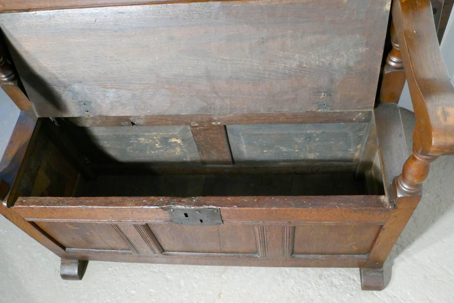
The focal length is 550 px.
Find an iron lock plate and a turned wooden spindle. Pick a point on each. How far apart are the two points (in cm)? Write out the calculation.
Iron lock plate: pixel (195, 216), depth ≈ 130.4 cm
Turned wooden spindle: pixel (392, 73), depth ≈ 128.9 cm
Offset in the image plane ≈ 57.6 cm
Depth offset = 130.4 - 128.9 = 1.5 cm
Distance = √(offset in the image plane² + depth offset²) = √(57.6² + 1.5²) = 57.6 cm
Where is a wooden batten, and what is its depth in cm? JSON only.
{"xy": [226, 206], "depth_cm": 126.6}
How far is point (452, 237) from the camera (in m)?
1.639
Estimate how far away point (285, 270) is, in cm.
163.5
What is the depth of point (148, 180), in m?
1.721
